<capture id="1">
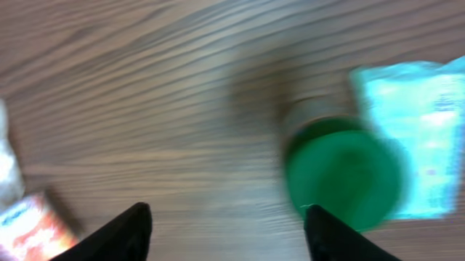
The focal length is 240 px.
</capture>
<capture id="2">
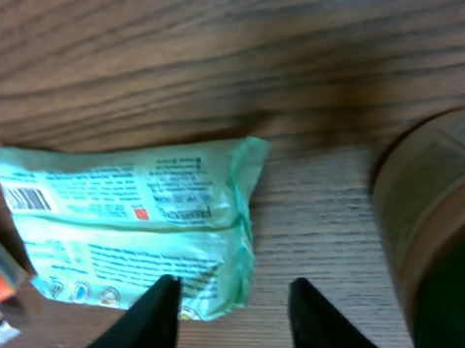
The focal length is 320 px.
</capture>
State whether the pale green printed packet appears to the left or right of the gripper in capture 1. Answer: Right.
